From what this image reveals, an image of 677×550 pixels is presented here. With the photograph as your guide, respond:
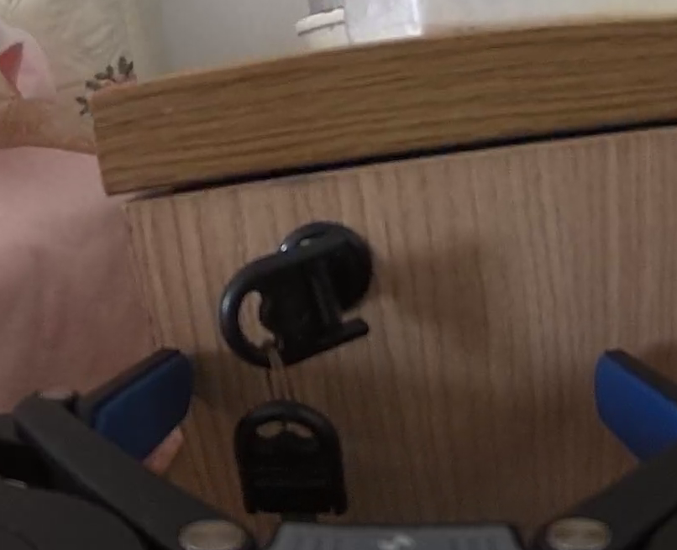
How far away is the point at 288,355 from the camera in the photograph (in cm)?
13.6

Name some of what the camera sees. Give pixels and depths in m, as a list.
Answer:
- top board (490, 96): 0.130 m
- black key (298, 298): 0.134 m

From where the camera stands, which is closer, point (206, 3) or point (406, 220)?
point (406, 220)

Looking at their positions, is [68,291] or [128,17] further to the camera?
[128,17]

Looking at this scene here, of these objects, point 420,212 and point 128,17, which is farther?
point 128,17

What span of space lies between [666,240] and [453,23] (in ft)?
0.29

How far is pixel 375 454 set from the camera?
0.552 feet

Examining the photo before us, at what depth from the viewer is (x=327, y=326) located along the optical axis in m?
0.14

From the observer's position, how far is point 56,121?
0.44 metres

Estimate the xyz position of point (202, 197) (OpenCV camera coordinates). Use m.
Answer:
(-0.032, -0.018, 0.144)

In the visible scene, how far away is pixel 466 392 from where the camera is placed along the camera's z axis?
163mm

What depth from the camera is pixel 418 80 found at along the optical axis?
0.424ft

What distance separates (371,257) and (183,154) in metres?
0.05

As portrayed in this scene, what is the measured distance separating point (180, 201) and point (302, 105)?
0.124ft

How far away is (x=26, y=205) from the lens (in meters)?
0.29

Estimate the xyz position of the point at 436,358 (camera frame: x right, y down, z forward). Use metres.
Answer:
(0.025, 0.022, 0.160)

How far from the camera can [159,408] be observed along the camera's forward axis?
0.12 meters

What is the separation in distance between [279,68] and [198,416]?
92 millimetres
